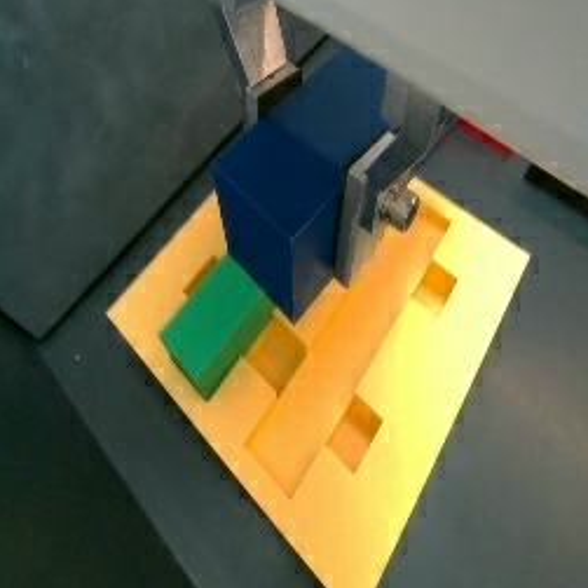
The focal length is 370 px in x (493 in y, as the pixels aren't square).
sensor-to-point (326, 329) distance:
11 in.
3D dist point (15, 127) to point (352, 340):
12 in.
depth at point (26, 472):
8 in.
